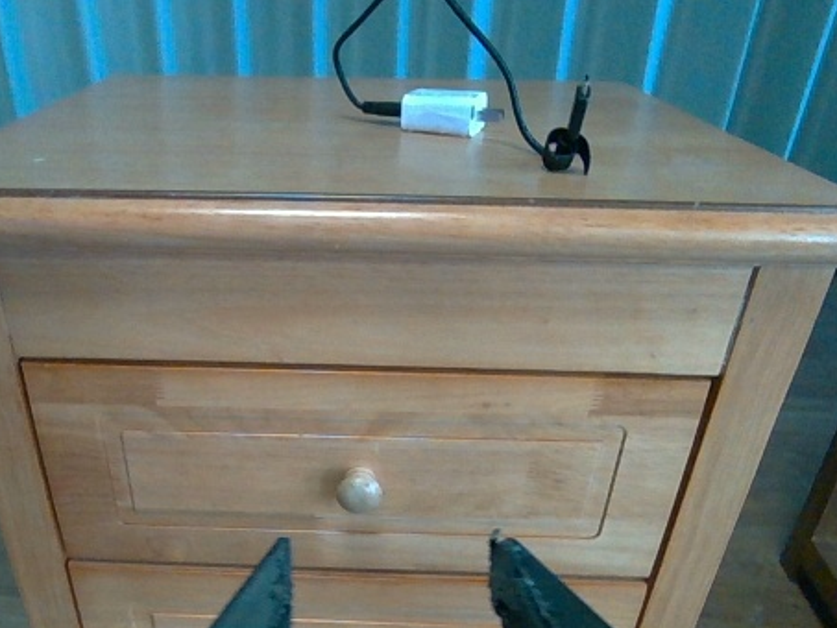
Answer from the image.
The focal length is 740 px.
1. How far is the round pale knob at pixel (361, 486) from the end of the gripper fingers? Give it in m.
0.298
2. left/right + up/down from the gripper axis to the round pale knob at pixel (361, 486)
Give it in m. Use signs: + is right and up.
(0.013, -0.173)
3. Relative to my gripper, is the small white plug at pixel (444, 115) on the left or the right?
right
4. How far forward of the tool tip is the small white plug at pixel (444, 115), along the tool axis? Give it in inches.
15.1
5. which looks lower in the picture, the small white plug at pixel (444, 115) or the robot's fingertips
the robot's fingertips
